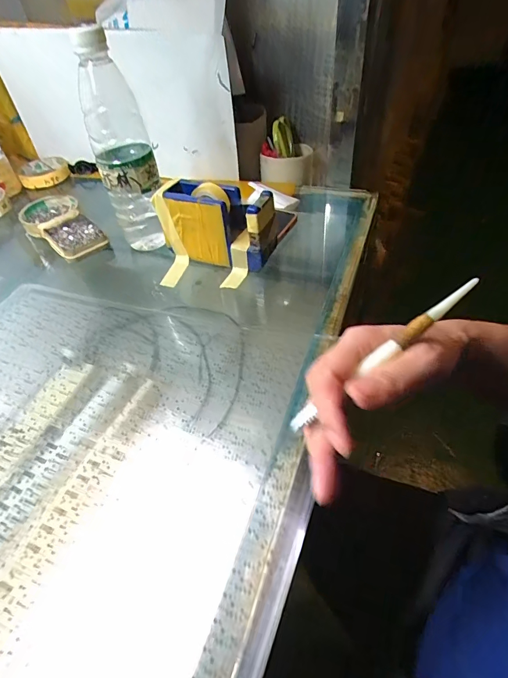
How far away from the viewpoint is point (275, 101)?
0.679 metres

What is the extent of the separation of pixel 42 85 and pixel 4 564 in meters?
0.701

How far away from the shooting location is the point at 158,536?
0.259m

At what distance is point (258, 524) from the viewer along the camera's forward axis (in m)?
0.244

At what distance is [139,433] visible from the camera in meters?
0.316

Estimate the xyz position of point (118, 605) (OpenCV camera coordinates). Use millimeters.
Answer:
(-81, 160, 233)

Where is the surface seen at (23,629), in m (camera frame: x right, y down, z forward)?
(-0.137, 0.173, 0.231)

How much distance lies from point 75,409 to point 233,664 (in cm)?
23.2

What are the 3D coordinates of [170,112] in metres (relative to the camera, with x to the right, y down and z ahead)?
(-0.126, -0.340, 0.581)

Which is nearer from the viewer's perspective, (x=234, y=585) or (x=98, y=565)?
(x=234, y=585)

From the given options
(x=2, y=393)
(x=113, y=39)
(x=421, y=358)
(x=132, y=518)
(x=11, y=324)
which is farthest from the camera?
(x=113, y=39)

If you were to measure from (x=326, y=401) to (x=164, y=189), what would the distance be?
35.1 centimetres

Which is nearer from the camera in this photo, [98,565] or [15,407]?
[98,565]

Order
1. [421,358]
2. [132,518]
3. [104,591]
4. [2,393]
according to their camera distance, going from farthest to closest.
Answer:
[2,393] > [132,518] > [104,591] > [421,358]

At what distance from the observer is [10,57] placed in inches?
24.25

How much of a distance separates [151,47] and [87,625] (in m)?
0.636

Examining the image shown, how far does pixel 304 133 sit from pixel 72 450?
1.994 feet

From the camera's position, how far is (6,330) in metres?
0.430

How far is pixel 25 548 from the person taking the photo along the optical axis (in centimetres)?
26.3

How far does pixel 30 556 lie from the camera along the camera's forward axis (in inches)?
10.19

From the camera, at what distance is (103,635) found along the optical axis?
222 millimetres

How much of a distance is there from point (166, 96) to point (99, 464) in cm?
52.3

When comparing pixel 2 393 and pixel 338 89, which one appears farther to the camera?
pixel 338 89
